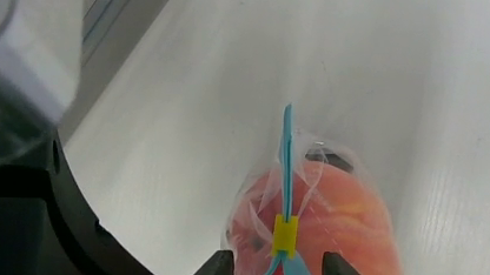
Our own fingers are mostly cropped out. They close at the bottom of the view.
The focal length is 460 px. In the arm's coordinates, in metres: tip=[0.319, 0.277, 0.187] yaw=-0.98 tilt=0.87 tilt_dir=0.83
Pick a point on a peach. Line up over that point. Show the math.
Peach: at (345, 221)
Spot straight below the gripper: (285, 257)
Error right in the image ≈ 0.018 m
Error up in the image ≈ 0.011 m
Image right, in the arm's axes = (cos(yaw), sin(yaw)) = (cos(-0.98), sin(-0.98)) = (0.557, -0.830)
Image up, in the arm's axes = (-sin(yaw), cos(yaw)) = (0.830, 0.557)
Move = error right × image right + error up × image up = 0.018 × (0.557, -0.830) + 0.011 × (0.830, 0.557) = (0.019, -0.009) m
Target = tip + move = (0.319, 0.277) + (0.019, -0.009) = (0.338, 0.268) m
Distance to move = √(0.019² + (-0.009)²) = 0.021 m
Lined up to begin with (within 0.02 m)? 0.021 ≥ 0.02, so no
